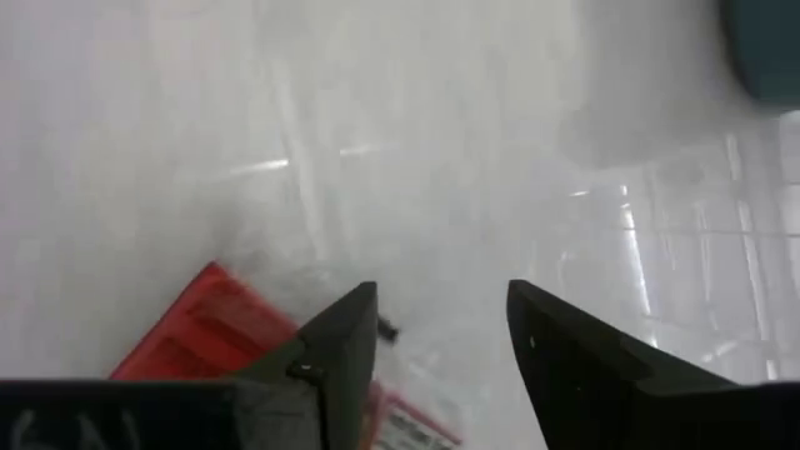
Tell me if the teal basket at x=764, y=50 is on the right or left side of the gripper as shown in the photo. Answer in JSON.
Answer: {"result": "right"}
To get to the red bag at x=205, y=328 in this view, which way must the teal basket at x=764, y=50 slide, left or right? Answer in JSON.
Answer: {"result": "left"}
In this wrist-camera image, is the teal basket at x=764, y=50 farther from the camera than the red bag at x=205, y=328 or closer to it? Answer in JSON.
Answer: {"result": "farther"}
The red bag at x=205, y=328 won't move. To reach it, does the teal basket at x=764, y=50 go up or down in the image? Answer in JSON.
Answer: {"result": "down"}
